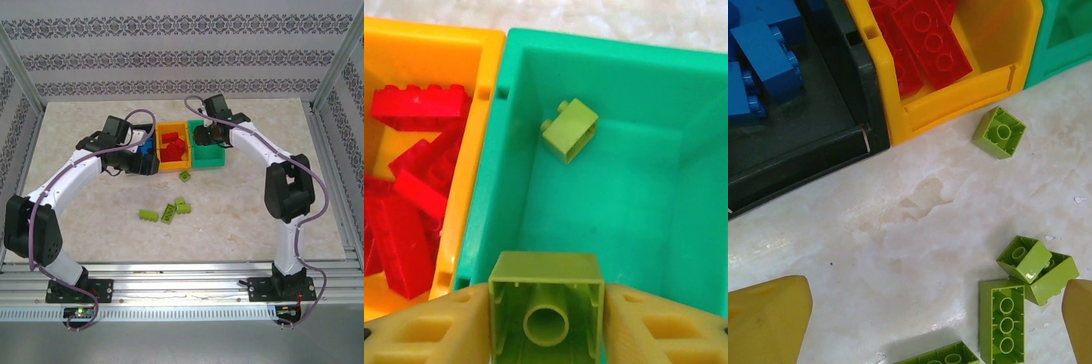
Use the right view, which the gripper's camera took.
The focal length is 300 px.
Q: does the gripper's pointing line pass within 10 millimeters of the orange bin @ column 947, row 99
(Y/N)
A: N
Q: does the gripper's pointing line pass within 40 millimeters of the black bin @ column 795, row 163
(Y/N)
A: N
Q: would 200 millimeters of forward travel leave the gripper short of the black bin @ column 795, row 163
(Y/N)
A: N
Q: how far till the fingertips are even with the orange bin @ column 947, row 99
In millimeters, please.
A: 147
